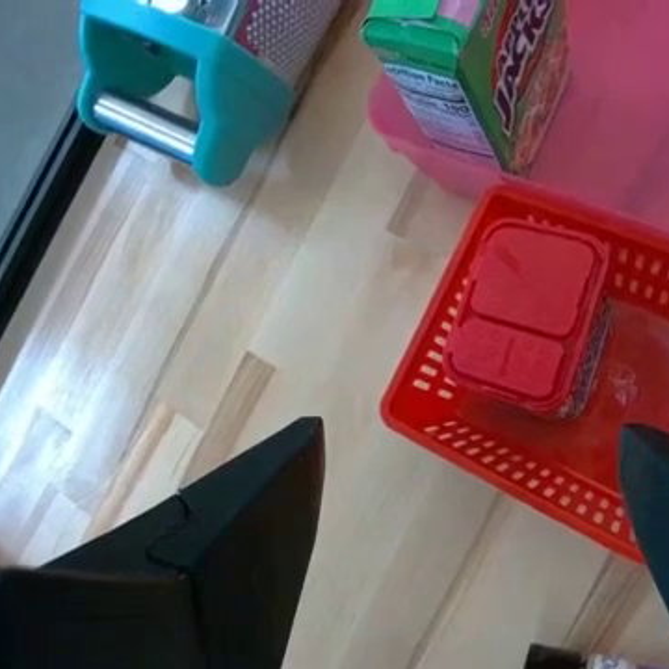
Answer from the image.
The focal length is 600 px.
<question>Would the left arm have the shorter reach to the red-lidded jar, if arms stood at the photo's left and right edges?
A: yes
B: no</question>
<answer>B</answer>
<question>Would the centre of the photo get closer to the red basket near (x=547, y=461) if the red basket near (x=547, y=461) were nudged slightly leftward?
A: no
B: yes</question>
<answer>B</answer>
